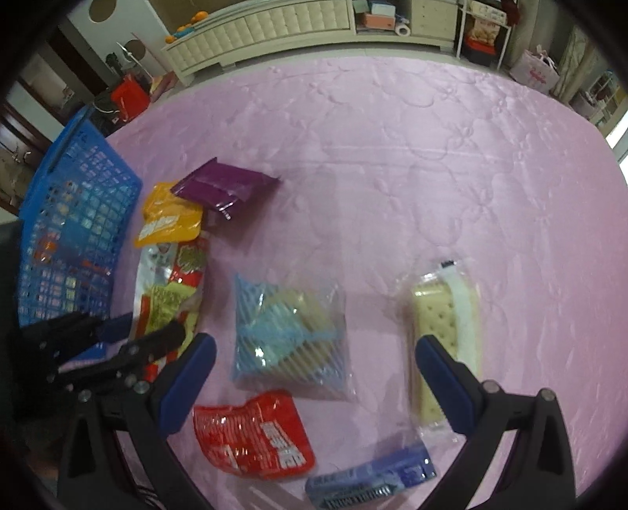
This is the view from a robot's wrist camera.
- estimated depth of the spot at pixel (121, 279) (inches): 7.3
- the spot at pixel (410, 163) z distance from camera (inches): 6.5
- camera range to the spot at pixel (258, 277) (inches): 6.3
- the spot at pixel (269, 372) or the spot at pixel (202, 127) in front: spot at pixel (269, 372)
